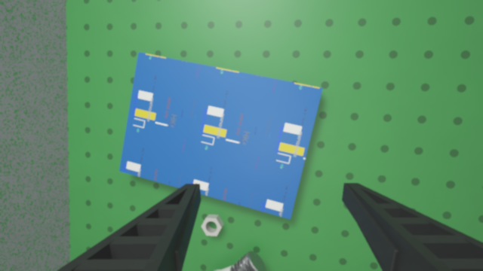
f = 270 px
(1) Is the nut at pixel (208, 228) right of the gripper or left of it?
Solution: Left.
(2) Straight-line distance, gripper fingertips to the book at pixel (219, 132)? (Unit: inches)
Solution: 6.8 inches.
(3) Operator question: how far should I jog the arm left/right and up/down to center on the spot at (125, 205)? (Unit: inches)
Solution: Left: 5.7 inches, then down: 4.9 inches.
